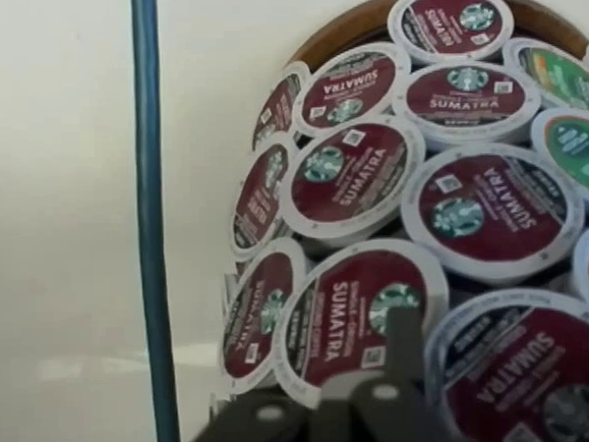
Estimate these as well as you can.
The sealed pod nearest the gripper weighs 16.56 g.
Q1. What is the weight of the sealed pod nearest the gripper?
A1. 16.56 g

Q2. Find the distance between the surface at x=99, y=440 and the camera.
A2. 21.8 inches.

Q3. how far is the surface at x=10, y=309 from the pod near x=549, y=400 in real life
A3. 15.8 inches.

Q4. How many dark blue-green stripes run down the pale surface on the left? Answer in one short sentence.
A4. There is one dark blue-green stripe.

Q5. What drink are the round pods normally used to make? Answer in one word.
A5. Coffee

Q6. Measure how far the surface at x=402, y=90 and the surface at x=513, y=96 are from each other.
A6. 1.5 inches.

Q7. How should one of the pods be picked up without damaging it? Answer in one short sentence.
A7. Grip it gently by its rim so the lid isn't punctured and the cup isn't crushed.

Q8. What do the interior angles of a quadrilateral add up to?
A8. 360 degrees

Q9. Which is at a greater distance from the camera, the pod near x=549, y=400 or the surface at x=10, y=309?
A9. The surface at x=10, y=309.

